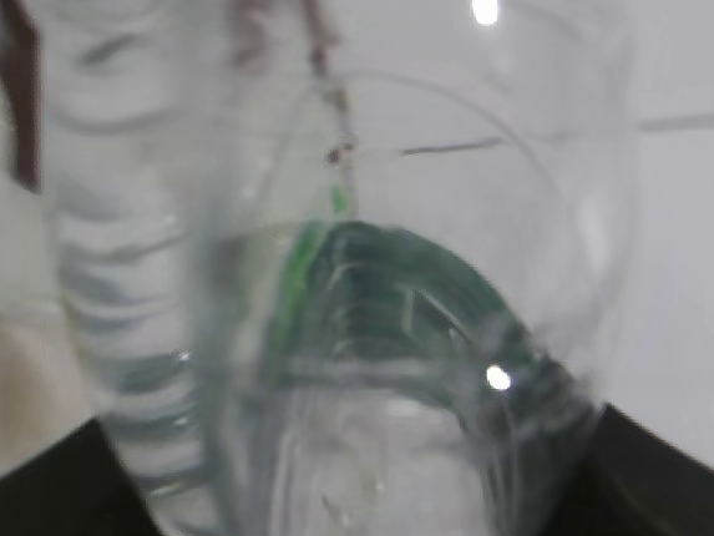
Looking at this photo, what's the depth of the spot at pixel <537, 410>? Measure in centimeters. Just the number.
8.9
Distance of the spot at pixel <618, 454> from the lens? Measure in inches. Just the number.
3.0
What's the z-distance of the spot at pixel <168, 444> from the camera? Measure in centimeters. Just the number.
8.3
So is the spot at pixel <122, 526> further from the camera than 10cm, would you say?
no
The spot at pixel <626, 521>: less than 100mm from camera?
yes
